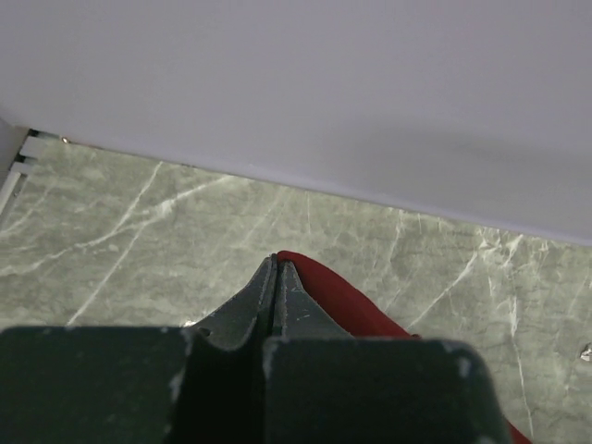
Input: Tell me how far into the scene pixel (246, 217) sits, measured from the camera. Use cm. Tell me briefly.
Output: Depth: 32.0 centimeters.
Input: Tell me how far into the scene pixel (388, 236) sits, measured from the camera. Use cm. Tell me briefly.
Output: Depth: 31.5 centimeters.
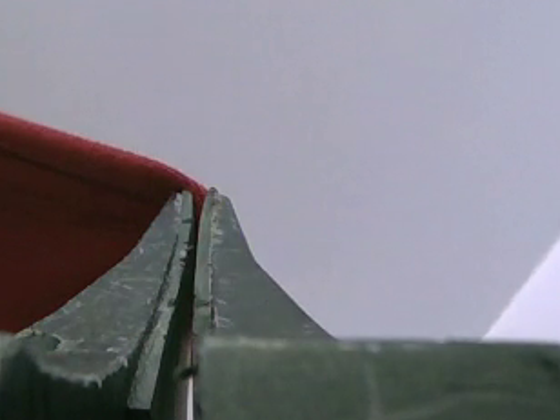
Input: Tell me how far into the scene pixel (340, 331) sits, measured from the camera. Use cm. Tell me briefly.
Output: Depth: 79.8 centimeters.
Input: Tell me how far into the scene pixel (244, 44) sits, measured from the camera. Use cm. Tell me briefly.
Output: Depth: 69.1 centimeters.
